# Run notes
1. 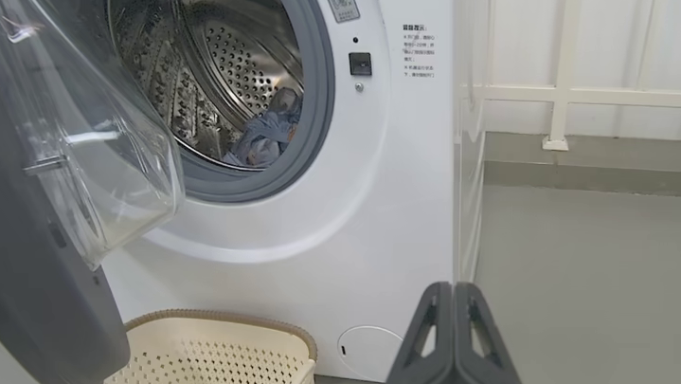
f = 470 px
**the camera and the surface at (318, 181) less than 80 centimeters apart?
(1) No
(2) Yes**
2

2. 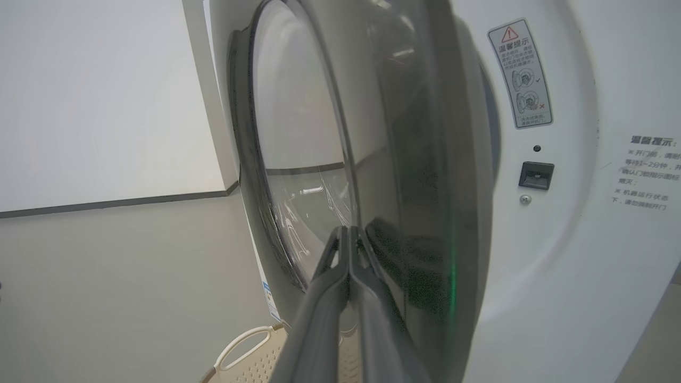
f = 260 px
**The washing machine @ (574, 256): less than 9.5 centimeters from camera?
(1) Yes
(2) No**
2

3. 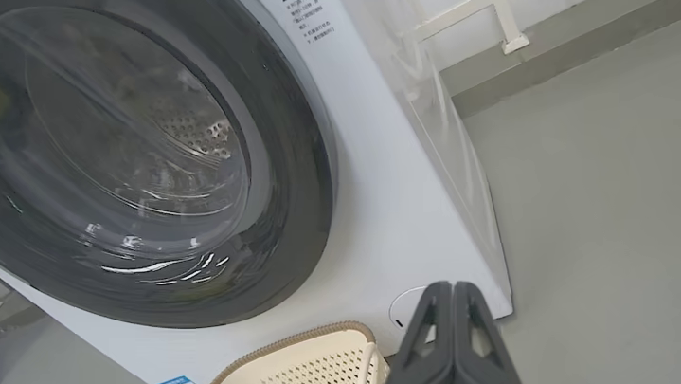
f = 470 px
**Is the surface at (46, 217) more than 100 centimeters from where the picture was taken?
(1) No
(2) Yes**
1

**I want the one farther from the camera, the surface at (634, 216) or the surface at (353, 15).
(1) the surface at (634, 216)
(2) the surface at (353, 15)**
1

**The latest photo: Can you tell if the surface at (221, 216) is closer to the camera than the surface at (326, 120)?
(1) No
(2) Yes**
1

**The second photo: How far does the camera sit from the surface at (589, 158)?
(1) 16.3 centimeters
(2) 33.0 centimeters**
1

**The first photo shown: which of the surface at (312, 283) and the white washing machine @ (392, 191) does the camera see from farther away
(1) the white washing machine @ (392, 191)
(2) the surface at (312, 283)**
2

